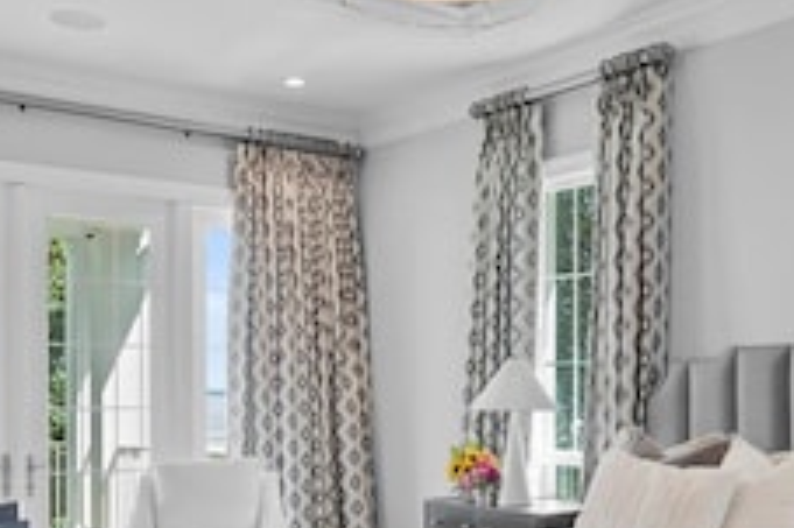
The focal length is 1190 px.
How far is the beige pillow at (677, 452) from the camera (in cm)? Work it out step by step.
Edges: (617, 445), (729, 452)
Real size ~ 35.8 cm
Size in the image = sqrt((729 - 617)**2 + (452 - 445)**2) = 112 px
Distance = focal length * real size / size in the image = 1190 * 35.8 / 112 = 380.4 cm
